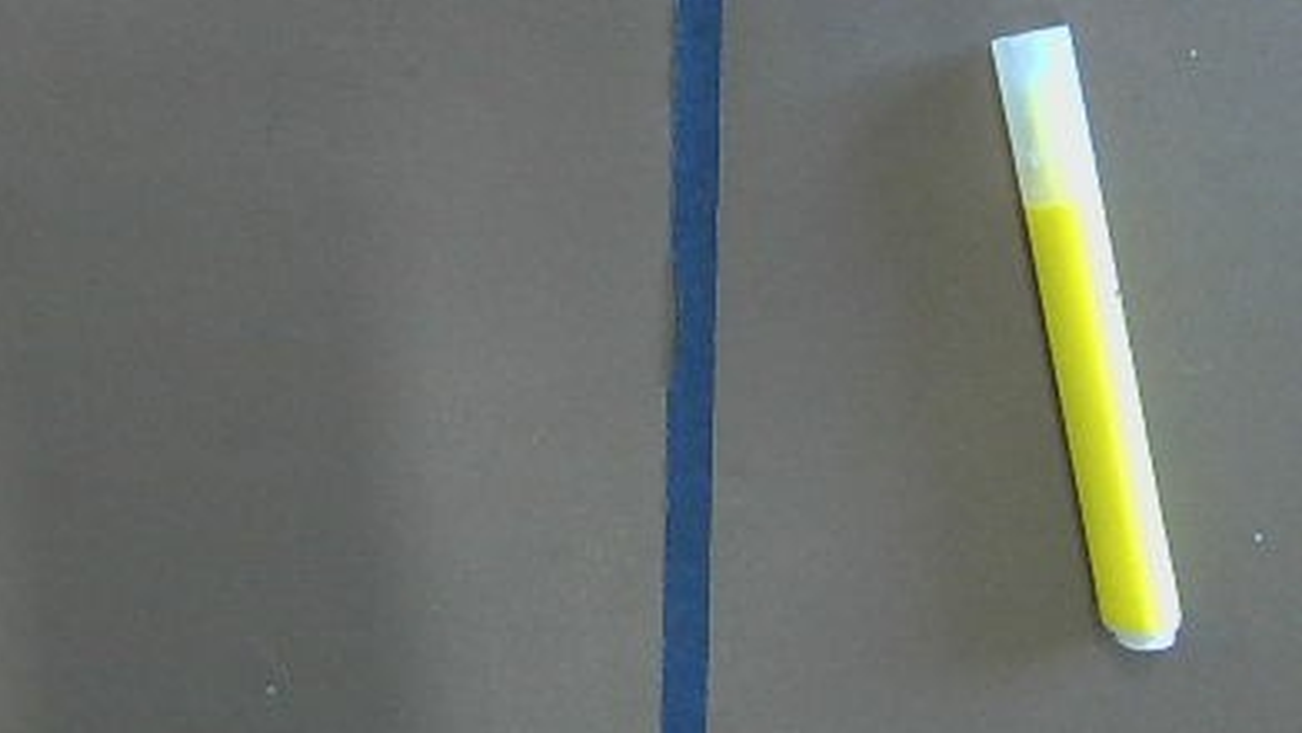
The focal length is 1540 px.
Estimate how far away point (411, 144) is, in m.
0.336
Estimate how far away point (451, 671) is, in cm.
34.6
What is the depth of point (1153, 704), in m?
0.335
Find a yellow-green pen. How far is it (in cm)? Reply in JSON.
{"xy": [1033, 61], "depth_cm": 32.1}
